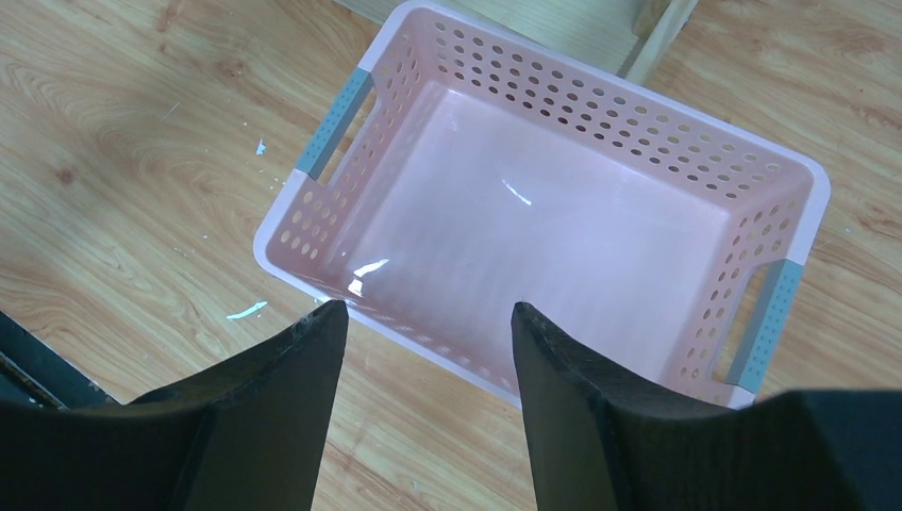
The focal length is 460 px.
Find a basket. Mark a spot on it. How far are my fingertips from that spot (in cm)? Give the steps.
Where the fingertips would meet: at (428, 313), depth ≈ 14.9 cm
Basket: at (534, 185), depth ≈ 36.1 cm
Forward = object depth − fingertip depth = 36.1 − 14.9 = 21.2 cm
Right of the fingertips ≈ 7.5 cm
Down from the fingertips ≈ -7.2 cm
Distance = √(forward² + right² + down²) = √(21.2² + 7.5² + (-7.2)²) = 23.6 cm
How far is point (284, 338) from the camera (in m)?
0.109
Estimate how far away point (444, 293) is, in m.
0.348
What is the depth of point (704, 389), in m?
0.272
